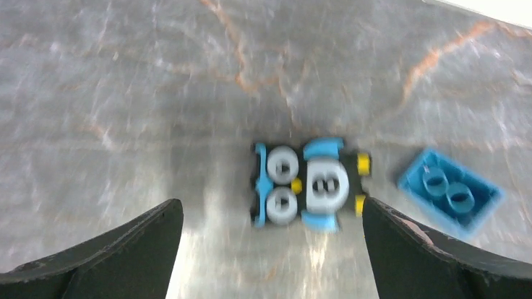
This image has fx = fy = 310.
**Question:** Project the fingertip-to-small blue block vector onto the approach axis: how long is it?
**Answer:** 0.9 inches

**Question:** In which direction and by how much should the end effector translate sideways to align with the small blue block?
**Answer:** 4.2 inches right

